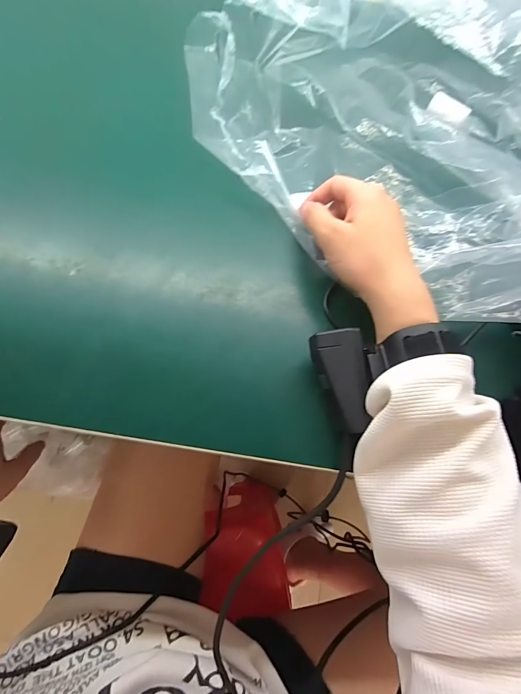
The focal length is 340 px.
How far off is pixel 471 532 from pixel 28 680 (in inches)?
15.75

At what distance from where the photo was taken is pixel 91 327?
26.5cm

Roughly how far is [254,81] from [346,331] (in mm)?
285

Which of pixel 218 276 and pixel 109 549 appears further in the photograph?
pixel 109 549

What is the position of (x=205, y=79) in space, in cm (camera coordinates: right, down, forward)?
(-5.1, -24.7, 31.5)

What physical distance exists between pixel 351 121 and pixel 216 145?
0.425 feet

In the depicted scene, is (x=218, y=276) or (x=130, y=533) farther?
(x=130, y=533)

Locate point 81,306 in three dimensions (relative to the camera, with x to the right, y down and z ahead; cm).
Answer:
(-14.2, -3.2, 27.0)

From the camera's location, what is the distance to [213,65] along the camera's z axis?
32.1cm

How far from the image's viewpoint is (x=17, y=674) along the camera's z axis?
317 millimetres

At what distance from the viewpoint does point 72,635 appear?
0.333m

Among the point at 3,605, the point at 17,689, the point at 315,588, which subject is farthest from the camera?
the point at 315,588

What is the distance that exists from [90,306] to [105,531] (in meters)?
0.270

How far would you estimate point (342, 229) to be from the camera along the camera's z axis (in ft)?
0.803

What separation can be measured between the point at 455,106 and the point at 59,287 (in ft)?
1.411

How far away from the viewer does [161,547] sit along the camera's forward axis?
1.312 ft

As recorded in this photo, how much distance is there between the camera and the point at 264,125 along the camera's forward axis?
0.353m

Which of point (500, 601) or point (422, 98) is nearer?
point (500, 601)

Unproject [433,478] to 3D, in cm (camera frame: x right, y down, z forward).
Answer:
(9.9, 7.5, 19.5)

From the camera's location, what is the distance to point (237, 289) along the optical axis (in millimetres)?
285

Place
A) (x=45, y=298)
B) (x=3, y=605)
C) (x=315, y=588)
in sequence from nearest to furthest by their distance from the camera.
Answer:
(x=45, y=298)
(x=3, y=605)
(x=315, y=588)

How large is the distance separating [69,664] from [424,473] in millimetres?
372

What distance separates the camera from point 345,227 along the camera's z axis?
245mm
